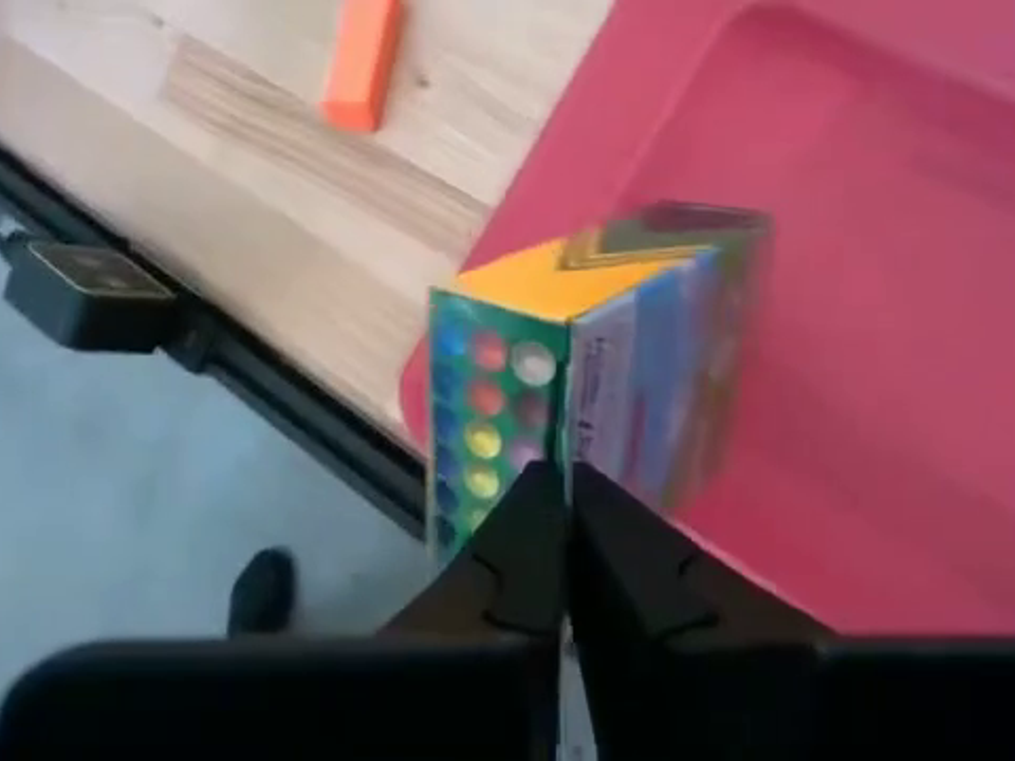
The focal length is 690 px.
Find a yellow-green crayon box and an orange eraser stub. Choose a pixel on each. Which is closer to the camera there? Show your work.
Yellow-green crayon box: pixel (586, 328), depth ≈ 10.2 cm
Orange eraser stub: pixel (358, 91), depth ≈ 26.7 cm
Compare the depths: 10.2 < 26.7
Closer to the camera: yellow-green crayon box
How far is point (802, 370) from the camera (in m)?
0.219
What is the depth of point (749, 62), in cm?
22.6
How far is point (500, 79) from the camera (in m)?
0.256
